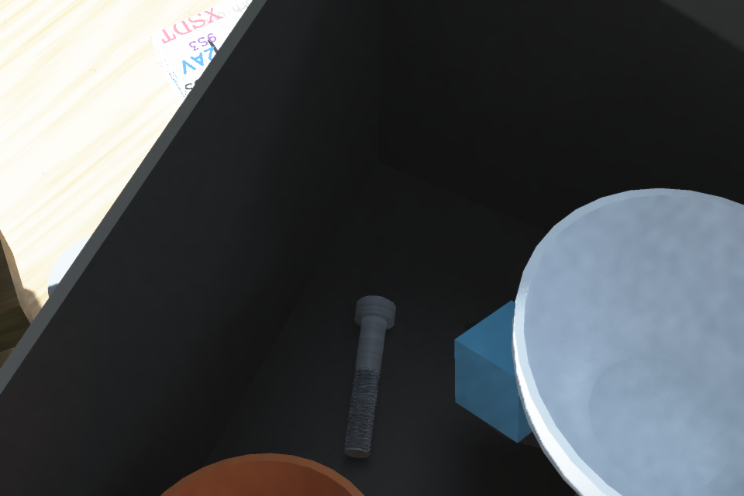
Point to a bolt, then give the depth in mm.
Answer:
(367, 371), 551 mm

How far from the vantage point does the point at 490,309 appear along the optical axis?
582 millimetres

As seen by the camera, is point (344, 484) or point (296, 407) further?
point (296, 407)

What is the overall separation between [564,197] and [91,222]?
0.762 ft

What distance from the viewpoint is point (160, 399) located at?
0.45 m

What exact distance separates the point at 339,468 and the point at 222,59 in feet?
0.75

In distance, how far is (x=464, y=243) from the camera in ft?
1.97

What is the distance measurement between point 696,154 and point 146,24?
12.45 inches

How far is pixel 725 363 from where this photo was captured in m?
0.44

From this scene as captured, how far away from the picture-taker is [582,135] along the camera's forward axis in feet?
1.72

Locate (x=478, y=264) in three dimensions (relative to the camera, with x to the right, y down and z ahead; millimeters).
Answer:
(52, 8, 594)

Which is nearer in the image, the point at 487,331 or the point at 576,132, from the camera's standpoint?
the point at 487,331

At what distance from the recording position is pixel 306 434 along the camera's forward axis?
1.811 ft

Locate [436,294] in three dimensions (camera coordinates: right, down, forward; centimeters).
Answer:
(3.1, 2.2, 58.6)

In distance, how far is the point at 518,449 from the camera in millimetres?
549

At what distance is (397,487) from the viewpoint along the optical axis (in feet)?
1.77

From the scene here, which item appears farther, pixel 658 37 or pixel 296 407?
pixel 296 407

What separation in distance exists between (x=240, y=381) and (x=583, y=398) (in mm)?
182
